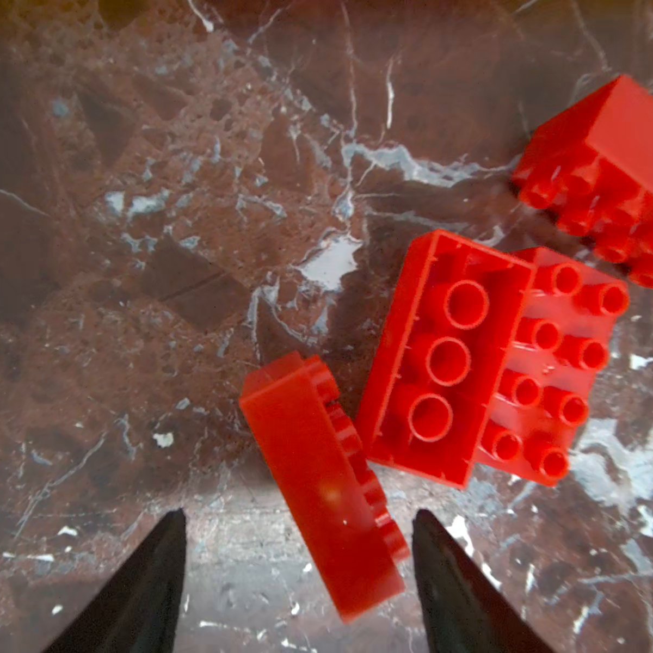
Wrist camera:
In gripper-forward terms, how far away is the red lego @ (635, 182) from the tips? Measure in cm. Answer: About 4.2 cm along the axis.
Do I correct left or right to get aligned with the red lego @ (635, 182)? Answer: The red lego @ (635, 182)? right.
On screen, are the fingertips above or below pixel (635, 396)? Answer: In the picture, the fingertips are below pixel (635, 396).
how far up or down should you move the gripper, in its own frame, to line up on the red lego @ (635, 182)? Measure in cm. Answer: It's 7.5 cm up.
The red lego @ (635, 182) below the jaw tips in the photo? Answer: No.
